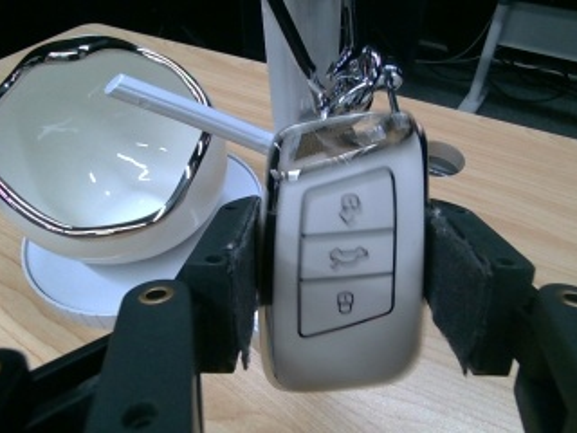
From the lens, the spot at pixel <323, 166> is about 9.0 cm away.
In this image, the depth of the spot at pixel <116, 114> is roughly 26.6 cm.
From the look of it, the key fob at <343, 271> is 8.9 cm from the camera.
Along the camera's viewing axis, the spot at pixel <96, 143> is 27.1 cm out.
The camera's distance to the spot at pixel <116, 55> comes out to 22.9 cm.
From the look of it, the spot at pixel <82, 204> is 26.1 cm from the camera.
